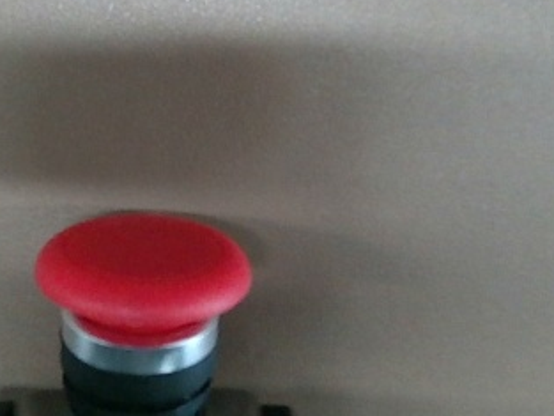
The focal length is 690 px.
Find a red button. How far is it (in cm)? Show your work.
Pixel: (144, 278)
Endpoints: (38, 279), (250, 279)
Size in the image = 250 - 38 = 212 px
Actual size ≈ 3.8 cm
Depth = focal length × actual size / size in the image = 690 × 3.8 / 212 = 12.4 cm
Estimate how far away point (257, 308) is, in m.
0.15
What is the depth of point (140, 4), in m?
0.14
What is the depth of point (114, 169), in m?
0.15
